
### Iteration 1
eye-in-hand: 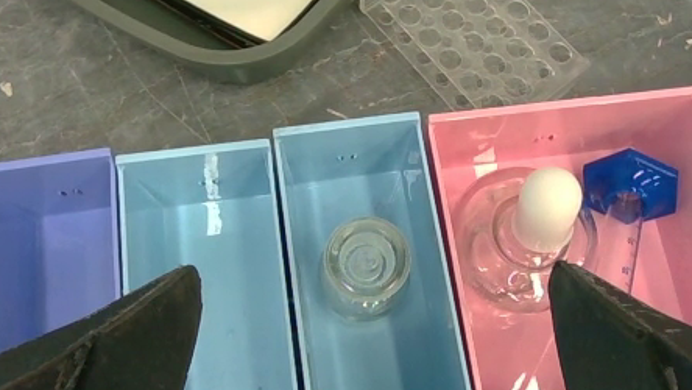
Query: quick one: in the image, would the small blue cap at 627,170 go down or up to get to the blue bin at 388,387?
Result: down
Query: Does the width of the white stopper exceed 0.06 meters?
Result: no

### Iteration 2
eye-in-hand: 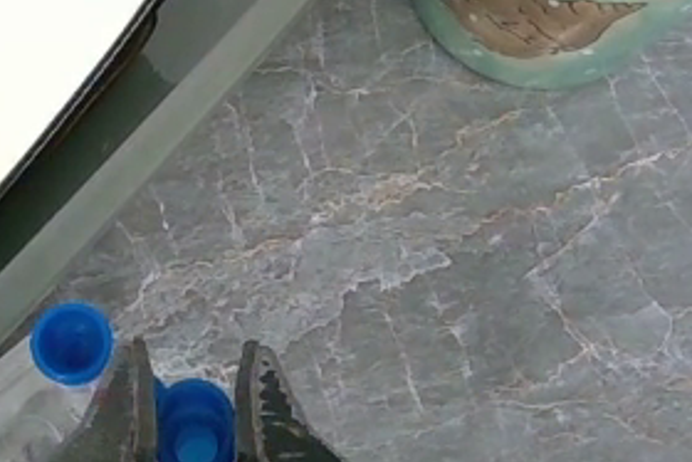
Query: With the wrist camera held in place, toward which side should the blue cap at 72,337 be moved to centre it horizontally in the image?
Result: right
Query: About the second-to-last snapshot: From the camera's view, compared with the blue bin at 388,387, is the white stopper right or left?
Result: right
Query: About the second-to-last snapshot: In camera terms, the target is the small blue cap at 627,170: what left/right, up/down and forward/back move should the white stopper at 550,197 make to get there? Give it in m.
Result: 0.064 meters right, then 0.015 meters up, then 0.077 meters forward
